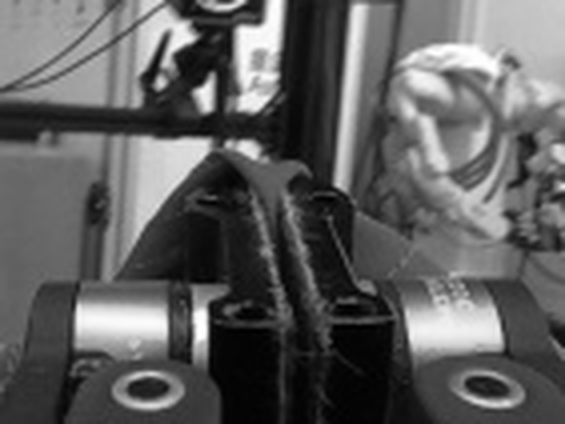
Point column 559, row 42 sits 3.78 m from the camera.
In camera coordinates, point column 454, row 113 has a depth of 3.11 m.
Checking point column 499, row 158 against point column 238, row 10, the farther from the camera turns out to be point column 499, row 158.
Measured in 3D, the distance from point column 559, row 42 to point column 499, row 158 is 0.90 m.
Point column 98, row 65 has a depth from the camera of 2.08 m.
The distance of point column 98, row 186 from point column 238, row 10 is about 0.92 m.
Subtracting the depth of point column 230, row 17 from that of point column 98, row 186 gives 0.81 m.
